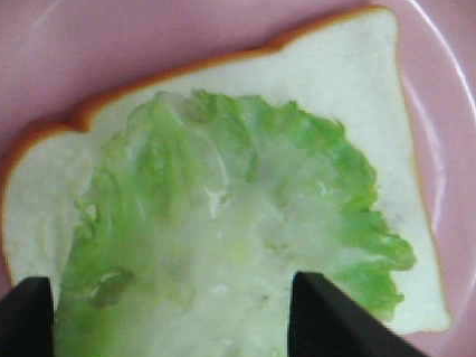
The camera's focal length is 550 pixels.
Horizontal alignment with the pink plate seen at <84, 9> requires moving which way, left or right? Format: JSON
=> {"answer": "left"}
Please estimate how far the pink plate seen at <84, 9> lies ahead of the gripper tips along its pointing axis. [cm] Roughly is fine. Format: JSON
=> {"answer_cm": 7}
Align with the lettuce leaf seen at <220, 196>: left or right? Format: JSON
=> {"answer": "right"}
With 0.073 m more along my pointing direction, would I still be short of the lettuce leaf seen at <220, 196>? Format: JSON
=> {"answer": false}
